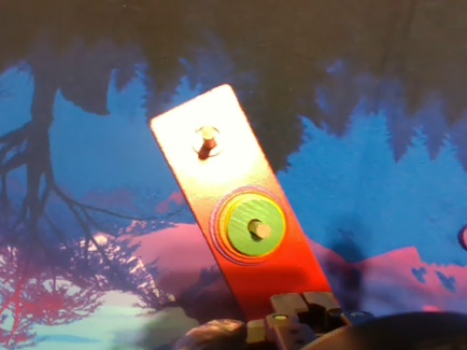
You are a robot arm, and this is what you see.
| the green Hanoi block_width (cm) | 3.3 |
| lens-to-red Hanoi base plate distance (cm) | 31.9 |
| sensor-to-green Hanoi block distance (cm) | 28.3 |
